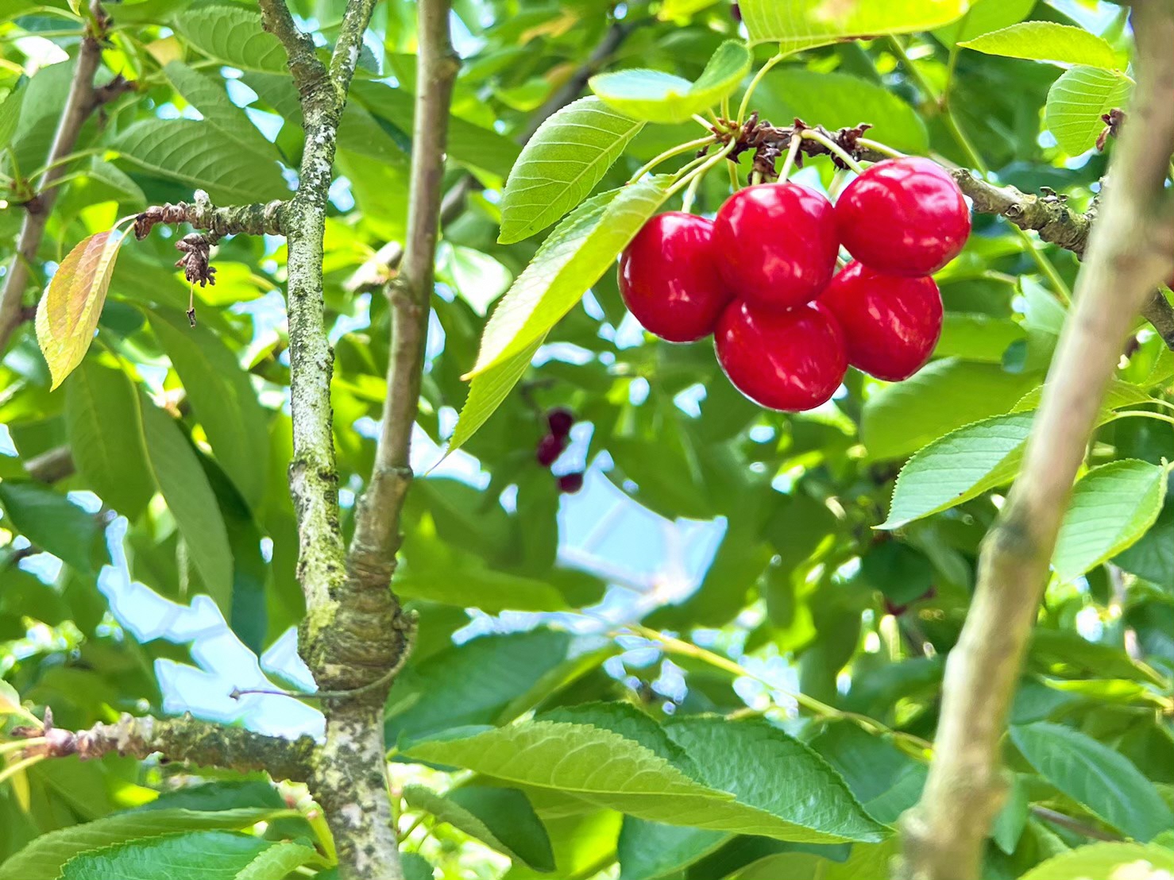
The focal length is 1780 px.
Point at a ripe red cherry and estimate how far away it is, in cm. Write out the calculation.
Pixel: (903, 218)
Endpoints: (836, 214), (969, 219)
Apparent size = sqrt((969 - 836)^2 + (219 - 214)^2) = 133 px
Real size: about 2.2 cm
Distance = focal length * real size / apparent size = 1780 * 2.2 / 133 = 29.4 cm
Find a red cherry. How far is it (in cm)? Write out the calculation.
Pixel: (781, 354)
Endpoints: (714, 334), (843, 372)
Apparent size = sqrt((843 - 714)^2 + (372 - 334)^2) = 134 px
Real size: about 2.4 cm
Distance = focal length * real size / apparent size = 1780 * 2.4 / 134 = 31.9 cm
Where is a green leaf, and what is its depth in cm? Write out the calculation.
Pixel: (661, 781)
Endpoints: (411, 745), (879, 826)
Apparent size = sqrt((879 - 411)^2 + (826 - 745)^2) = 475 px
Real size: about 8.1 cm
Distance = focal length * real size / apparent size = 1780 * 8.1 / 475 = 30.4 cm
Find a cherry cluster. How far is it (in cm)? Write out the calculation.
Pixel: (801, 282)
Endpoints: (629, 310), (960, 248)
Apparent size = sqrt((960 - 629)^2 + (310 - 248)^2) = 337 px
Real size: about 6.0 cm
Distance = focal length * real size / apparent size = 1780 * 6.0 / 337 = 31.7 cm
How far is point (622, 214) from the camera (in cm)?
26.6
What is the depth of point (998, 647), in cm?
16.9
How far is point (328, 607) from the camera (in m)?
0.274
